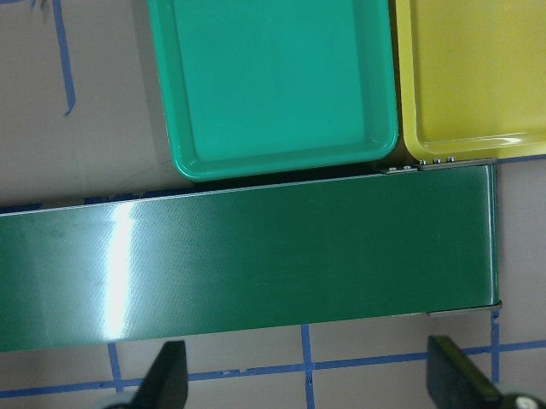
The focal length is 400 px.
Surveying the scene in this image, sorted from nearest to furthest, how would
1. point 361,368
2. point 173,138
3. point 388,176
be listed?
point 388,176, point 173,138, point 361,368

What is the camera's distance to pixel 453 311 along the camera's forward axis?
418 millimetres

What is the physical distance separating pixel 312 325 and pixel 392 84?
30.0 centimetres

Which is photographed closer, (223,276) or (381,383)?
(223,276)

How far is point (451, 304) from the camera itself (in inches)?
16.38

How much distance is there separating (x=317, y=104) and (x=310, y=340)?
0.290 meters

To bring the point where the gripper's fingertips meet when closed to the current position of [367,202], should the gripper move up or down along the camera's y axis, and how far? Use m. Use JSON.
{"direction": "up", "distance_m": 0.060}

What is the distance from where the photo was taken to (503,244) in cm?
48.2

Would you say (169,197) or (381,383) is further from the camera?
(381,383)

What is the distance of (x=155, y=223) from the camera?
16.15 inches

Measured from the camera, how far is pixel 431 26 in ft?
1.450

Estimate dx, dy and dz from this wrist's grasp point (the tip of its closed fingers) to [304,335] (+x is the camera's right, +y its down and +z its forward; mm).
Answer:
(25, 107, 339)

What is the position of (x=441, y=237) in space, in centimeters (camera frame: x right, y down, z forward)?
(17.1, 3.4, 40.8)

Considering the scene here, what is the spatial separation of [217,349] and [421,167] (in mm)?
329

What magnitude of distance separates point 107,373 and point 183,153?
303 mm

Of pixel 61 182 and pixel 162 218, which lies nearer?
pixel 162 218

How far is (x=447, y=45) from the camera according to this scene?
44.5 centimetres

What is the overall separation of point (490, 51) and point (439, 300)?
28.4 centimetres

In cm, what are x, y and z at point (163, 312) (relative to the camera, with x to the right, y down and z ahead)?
(-11.9, 11.5, 42.5)

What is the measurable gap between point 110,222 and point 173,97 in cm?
15.2

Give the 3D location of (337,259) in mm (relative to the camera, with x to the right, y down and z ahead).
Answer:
(65, 57, 412)

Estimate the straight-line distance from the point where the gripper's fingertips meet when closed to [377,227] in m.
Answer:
0.266

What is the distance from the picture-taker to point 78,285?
420 millimetres

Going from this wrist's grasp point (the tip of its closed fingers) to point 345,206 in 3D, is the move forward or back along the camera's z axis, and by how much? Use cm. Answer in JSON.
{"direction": "forward", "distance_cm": 24.4}

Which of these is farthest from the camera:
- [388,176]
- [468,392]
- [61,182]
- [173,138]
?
[61,182]

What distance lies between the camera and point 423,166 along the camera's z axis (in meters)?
0.398

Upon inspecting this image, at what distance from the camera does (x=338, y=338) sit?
500 mm
